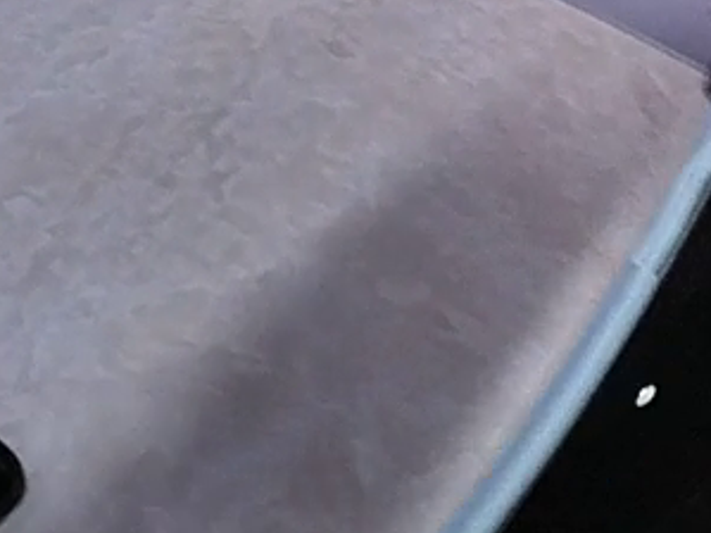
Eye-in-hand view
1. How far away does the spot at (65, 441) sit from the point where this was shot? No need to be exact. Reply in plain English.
Seen from the camera, the spot at (65, 441) lies at a depth of 31 cm.
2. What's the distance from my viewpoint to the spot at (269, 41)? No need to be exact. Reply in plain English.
Measured from the camera, the spot at (269, 41) is 50 cm away.
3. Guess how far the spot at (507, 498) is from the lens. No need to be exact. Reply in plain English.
In camera coordinates, the spot at (507, 498) has a depth of 15 cm.
